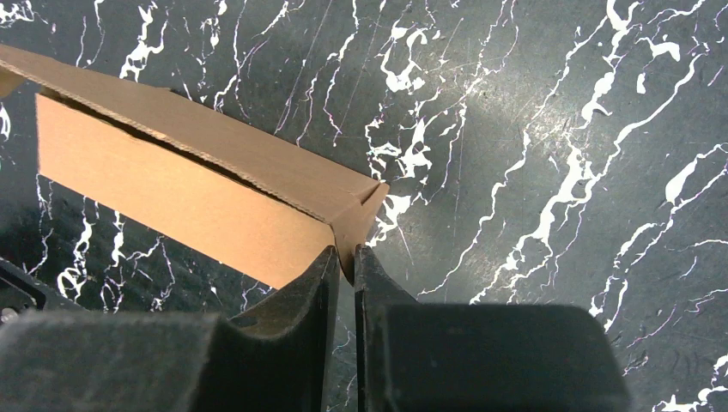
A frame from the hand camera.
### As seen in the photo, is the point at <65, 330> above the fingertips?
nope

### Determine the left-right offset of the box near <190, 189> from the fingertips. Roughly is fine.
3 inches to the left

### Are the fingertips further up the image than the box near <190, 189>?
nope

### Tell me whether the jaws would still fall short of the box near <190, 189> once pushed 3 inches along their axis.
nope

